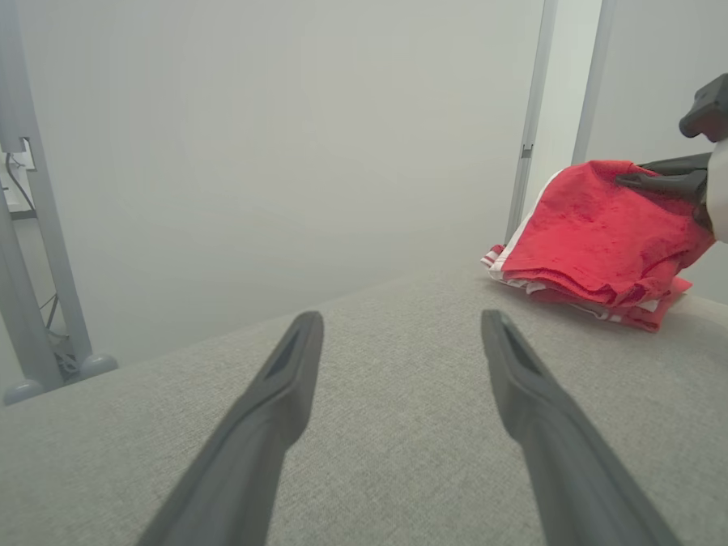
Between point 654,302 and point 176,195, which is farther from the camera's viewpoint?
point 176,195

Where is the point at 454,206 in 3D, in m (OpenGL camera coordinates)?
(0.204, 0.149, -0.884)

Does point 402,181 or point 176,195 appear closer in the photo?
point 176,195

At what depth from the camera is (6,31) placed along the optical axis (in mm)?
392

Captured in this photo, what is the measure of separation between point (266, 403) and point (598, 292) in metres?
0.34

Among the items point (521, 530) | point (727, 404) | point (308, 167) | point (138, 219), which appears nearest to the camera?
point (521, 530)

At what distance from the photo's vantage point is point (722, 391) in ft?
0.81

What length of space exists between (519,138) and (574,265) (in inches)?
28.22

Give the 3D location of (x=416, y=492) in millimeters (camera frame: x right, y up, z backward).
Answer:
(24, -102, -177)

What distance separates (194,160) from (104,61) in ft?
0.43

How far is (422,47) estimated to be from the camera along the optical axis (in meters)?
0.70

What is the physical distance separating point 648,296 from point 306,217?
0.49 meters

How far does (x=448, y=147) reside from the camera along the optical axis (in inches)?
32.14

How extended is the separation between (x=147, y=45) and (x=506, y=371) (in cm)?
54.1

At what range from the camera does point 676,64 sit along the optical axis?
2.383 feet

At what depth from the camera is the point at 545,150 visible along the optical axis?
38.79 inches

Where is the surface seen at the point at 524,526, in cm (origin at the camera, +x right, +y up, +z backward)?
(6.9, -11.0, -15.7)

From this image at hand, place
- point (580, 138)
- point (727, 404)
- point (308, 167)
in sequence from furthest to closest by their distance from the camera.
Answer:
point (580, 138), point (308, 167), point (727, 404)

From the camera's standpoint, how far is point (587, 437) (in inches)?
2.43

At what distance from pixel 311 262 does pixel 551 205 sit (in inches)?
16.16

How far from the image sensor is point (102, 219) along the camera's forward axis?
484mm

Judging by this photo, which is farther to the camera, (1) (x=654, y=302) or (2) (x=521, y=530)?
(1) (x=654, y=302)

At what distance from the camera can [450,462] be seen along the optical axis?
193 mm
